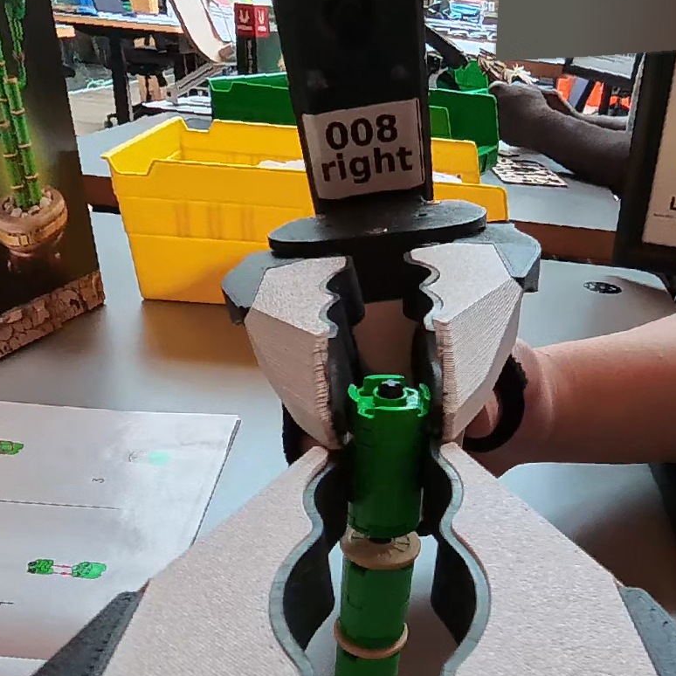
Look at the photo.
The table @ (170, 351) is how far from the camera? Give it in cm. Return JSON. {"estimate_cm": 49.8}
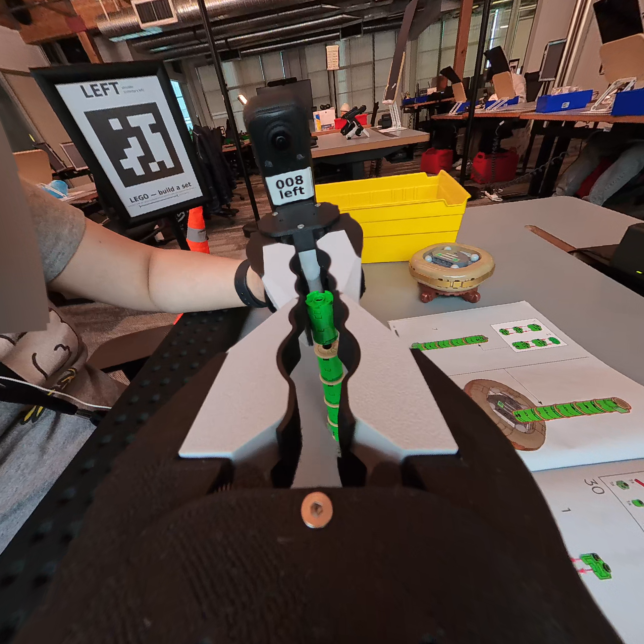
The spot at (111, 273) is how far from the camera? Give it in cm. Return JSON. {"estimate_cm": 33.9}
